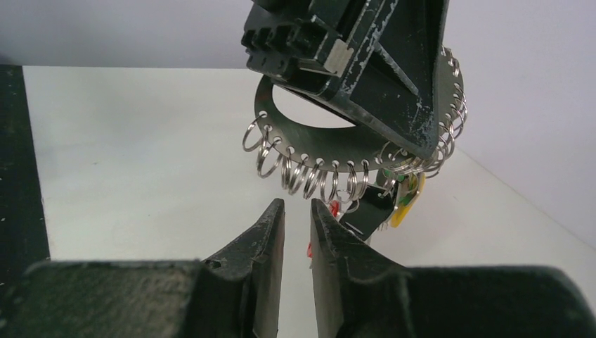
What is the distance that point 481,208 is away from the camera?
50.2cm

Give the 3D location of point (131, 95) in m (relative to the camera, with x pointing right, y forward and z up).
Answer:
(-0.254, 0.449, 0.111)

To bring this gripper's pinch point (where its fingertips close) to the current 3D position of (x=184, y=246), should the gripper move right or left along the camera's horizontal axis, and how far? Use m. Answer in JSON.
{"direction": "left", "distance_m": 0.112}

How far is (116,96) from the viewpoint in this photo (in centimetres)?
43.9

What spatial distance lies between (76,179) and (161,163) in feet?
0.282

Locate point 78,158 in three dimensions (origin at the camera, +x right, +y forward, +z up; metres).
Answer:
(-0.248, 0.333, 0.012)

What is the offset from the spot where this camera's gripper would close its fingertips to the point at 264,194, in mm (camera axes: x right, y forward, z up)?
(-43, 229, -14)

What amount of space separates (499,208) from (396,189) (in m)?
0.456

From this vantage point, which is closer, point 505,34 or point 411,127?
point 411,127

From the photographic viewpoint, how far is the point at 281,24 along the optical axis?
0.098 m

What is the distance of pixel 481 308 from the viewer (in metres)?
0.031

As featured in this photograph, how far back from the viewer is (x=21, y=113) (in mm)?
372

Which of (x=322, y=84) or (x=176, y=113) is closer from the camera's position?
(x=322, y=84)

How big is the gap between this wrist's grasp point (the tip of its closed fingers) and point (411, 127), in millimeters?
64

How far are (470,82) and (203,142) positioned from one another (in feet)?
1.751

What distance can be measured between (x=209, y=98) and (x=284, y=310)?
367mm

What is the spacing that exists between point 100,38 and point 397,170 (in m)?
0.560

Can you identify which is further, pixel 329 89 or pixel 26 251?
pixel 26 251

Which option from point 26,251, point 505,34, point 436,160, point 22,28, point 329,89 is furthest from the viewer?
point 505,34

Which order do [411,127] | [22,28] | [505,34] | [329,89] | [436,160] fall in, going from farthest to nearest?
[505,34]
[22,28]
[436,160]
[411,127]
[329,89]

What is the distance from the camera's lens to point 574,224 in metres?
0.521

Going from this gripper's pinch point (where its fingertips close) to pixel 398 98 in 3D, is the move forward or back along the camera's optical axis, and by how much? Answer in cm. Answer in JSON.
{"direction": "back", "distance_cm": 2.3}

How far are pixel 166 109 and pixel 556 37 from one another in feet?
2.094

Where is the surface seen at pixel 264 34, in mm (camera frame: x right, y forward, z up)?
(-13, 110, 49)

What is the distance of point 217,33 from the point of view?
1.995ft

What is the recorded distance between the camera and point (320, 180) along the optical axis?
14.8 centimetres

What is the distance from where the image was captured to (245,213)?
34.7 centimetres
